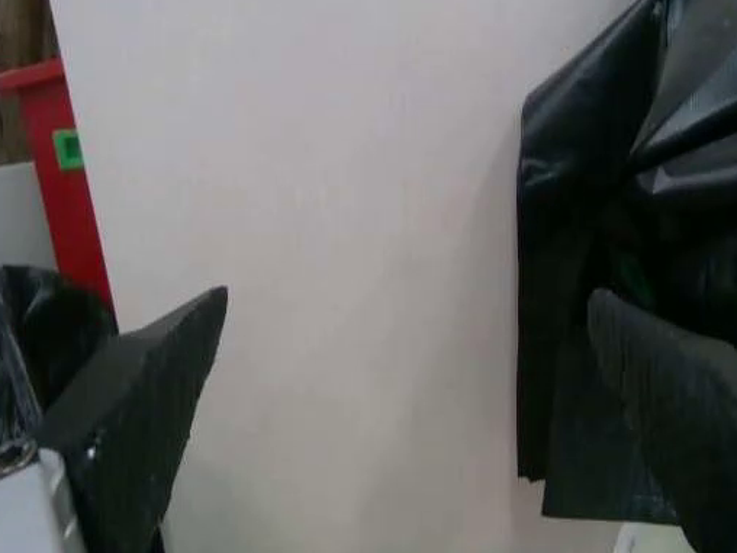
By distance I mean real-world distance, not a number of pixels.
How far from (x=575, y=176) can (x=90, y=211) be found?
623 mm

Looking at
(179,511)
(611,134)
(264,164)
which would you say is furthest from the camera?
(179,511)

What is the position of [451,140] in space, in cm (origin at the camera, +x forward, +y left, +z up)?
(47.4, -8.4, 10.2)

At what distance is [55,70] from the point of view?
62.0 cm

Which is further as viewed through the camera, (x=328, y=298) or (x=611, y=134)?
(x=328, y=298)

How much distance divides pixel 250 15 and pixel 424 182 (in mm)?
209

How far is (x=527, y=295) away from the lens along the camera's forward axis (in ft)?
1.47

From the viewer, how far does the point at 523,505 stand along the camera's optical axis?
561 mm

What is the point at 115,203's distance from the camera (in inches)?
20.10

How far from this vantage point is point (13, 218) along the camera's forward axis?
0.72 meters

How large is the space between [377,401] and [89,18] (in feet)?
1.38

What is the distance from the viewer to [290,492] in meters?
0.58

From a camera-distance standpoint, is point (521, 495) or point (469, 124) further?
point (521, 495)

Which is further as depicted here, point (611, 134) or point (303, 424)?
point (303, 424)

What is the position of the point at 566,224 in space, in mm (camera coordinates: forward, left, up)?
(434, -184, 36)

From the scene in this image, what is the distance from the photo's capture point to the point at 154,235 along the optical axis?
51.5 cm

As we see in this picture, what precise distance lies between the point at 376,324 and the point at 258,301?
133 millimetres

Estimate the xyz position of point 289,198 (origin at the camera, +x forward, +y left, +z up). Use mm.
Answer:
(498, 82, 61)

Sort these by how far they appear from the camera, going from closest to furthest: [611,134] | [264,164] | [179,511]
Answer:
[611,134], [264,164], [179,511]

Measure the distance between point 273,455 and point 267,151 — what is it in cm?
27.1

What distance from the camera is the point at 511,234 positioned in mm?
491

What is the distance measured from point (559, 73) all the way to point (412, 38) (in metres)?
0.14

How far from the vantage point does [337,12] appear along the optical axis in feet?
1.50
